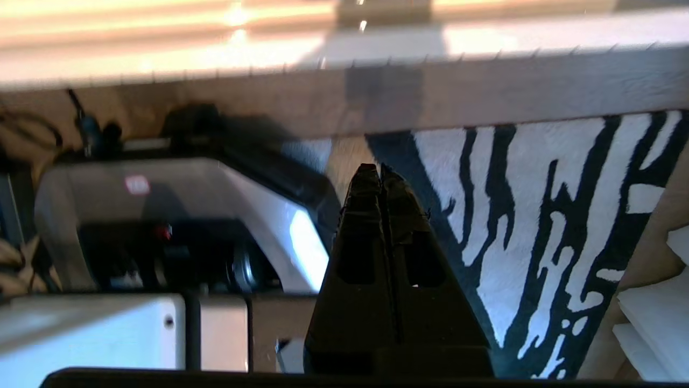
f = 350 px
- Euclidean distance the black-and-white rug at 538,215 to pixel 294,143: 546 mm
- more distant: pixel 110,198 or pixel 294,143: pixel 294,143
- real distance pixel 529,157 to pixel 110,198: 733 mm
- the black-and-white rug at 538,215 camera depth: 752 mm
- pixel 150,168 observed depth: 460 mm
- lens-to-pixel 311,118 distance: 683 mm
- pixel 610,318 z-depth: 897 mm
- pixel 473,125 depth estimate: 666 mm
